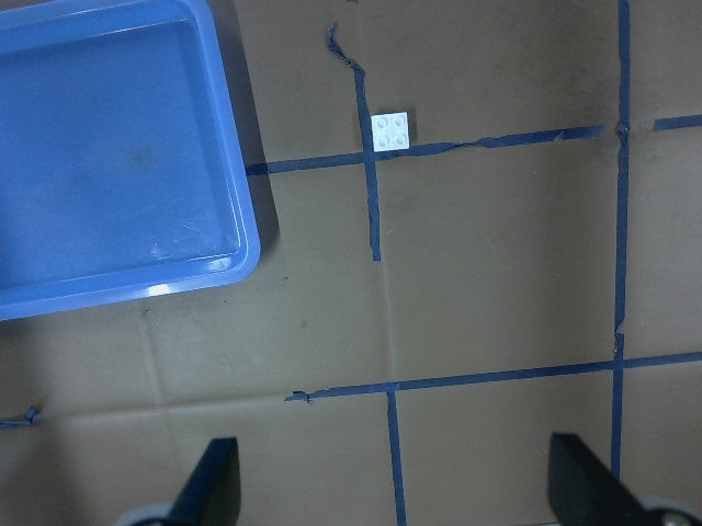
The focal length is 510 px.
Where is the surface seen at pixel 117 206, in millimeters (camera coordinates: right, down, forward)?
(-232, -51, 491)

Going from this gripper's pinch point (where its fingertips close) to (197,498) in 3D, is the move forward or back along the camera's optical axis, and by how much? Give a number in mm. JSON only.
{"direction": "back", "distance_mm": 47}

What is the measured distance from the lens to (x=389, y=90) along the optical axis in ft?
1.524

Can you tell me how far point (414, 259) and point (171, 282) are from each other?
23.4cm

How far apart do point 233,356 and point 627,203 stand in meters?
0.422

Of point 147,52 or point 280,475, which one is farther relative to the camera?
point 280,475

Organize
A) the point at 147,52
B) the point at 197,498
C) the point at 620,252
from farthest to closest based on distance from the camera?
the point at 620,252 → the point at 147,52 → the point at 197,498

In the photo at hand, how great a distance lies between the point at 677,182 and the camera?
48.3cm

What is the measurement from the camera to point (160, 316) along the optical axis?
519 millimetres

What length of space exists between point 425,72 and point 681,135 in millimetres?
248

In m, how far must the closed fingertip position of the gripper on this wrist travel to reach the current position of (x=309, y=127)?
0.367

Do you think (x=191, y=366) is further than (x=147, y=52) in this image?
Yes

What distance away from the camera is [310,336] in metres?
0.523

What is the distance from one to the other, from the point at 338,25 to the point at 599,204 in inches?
11.68

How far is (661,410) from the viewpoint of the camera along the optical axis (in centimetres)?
54.1

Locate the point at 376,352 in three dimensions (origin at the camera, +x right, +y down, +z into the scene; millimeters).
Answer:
(20, 97, 527)

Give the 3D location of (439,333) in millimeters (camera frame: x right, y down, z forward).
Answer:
(84, 76, 521)

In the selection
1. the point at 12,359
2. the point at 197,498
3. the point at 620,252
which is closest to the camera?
the point at 197,498

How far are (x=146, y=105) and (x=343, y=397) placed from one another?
34.8 centimetres

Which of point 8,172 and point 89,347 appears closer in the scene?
point 8,172

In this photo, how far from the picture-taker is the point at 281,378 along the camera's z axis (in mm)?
535

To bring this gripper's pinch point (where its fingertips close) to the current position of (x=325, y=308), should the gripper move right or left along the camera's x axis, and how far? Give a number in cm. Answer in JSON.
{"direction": "left", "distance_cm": 4.4}

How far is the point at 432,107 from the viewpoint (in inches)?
18.41

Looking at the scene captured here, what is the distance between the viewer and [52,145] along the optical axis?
1.566ft

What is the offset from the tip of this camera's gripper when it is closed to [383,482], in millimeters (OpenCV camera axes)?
(18, 189, 404)

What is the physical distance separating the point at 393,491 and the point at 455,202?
1.080 ft

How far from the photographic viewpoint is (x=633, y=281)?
50.6cm
